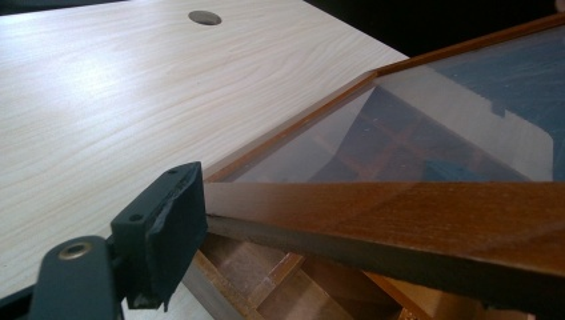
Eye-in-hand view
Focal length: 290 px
farther from lens, the spot at column 303, row 54 or the spot at column 140, row 88 - the spot at column 303, row 54
which farther the spot at column 131, row 127 vs the spot at column 244, row 280 - the spot at column 131, row 127
the spot at column 268, row 259 camera distance - 8 inches
depth of the spot at column 39, row 166 - 9 inches
3D dist the spot at column 268, row 259 to the spot at column 39, row 166 - 7 inches
